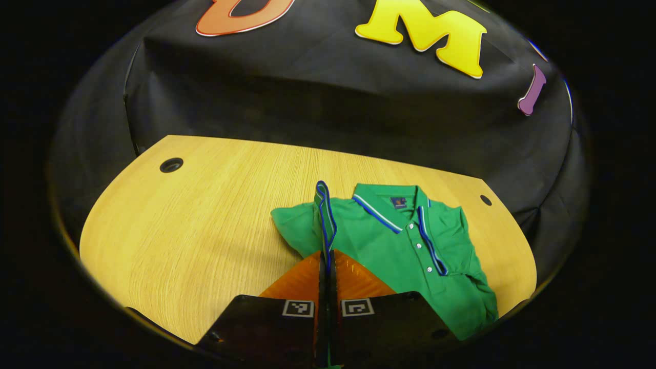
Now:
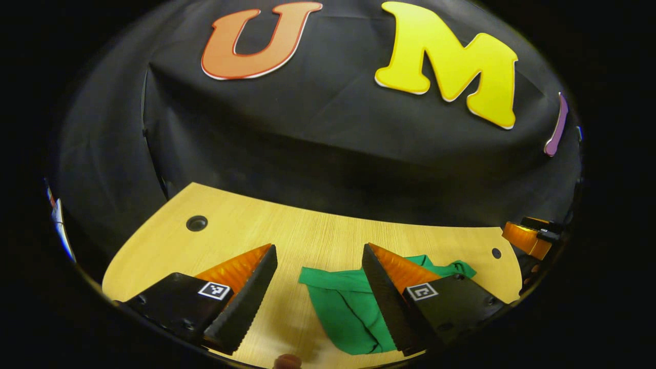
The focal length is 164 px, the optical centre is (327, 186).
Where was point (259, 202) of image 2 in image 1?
[240, 144]
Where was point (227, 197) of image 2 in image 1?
[208, 143]
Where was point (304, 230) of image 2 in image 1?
[286, 161]
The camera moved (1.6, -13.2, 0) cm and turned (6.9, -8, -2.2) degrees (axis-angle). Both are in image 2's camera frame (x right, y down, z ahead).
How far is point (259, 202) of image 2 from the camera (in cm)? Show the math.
In image 1: (240, 144)
Lens distortion: too large to triangulate
Depth by eye ≈ 40.5 cm
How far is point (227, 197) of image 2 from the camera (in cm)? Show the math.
In image 1: (208, 143)
Lens distortion: too large to triangulate
Depth by eye ≈ 40.1 cm
